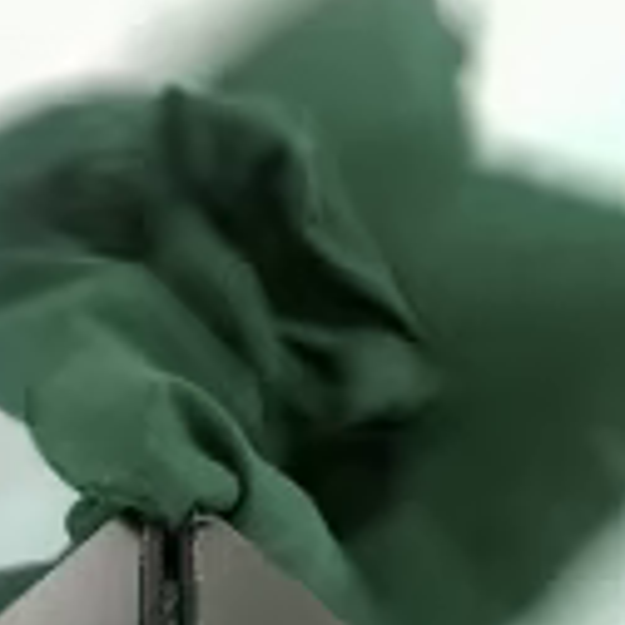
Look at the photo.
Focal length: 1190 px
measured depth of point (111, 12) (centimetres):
57.5
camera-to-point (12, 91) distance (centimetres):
54.0
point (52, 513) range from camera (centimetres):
51.2
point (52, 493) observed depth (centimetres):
51.5
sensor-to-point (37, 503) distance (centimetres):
51.0
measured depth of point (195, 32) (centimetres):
60.1
